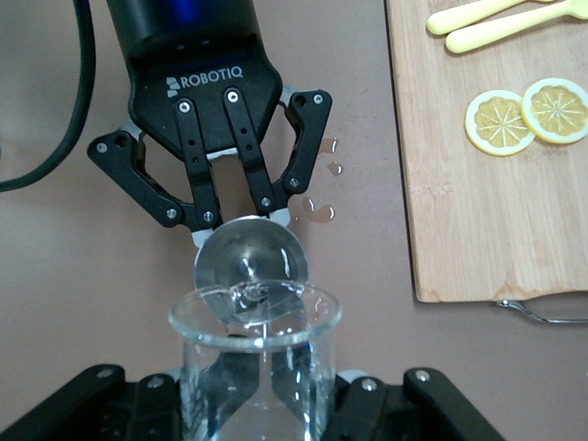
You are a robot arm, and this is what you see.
Comparing how far pixel x=277, y=144 and pixel x=524, y=156 are from the camera, the farther is pixel x=277, y=144.
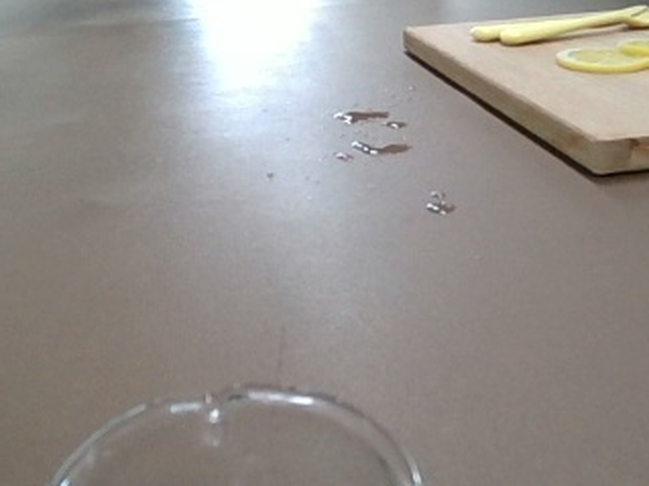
Comparing how far pixel x=29, y=19 and pixel x=186, y=198 are from the camera, the farther is pixel x=29, y=19.
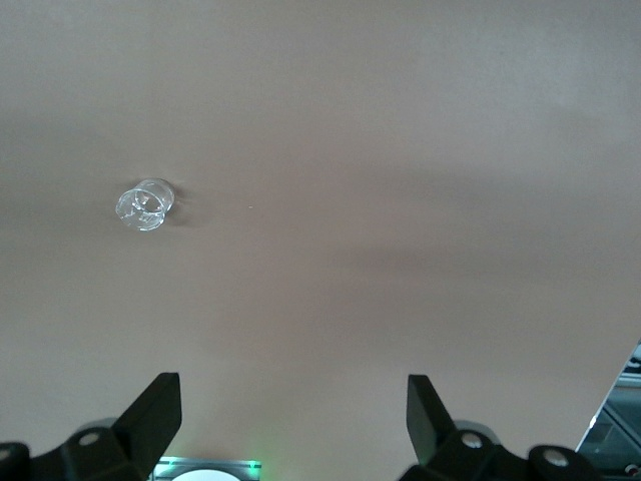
Comparing how far pixel x=48, y=222 and pixel x=550, y=342 are from the camera, the farther is pixel x=550, y=342.
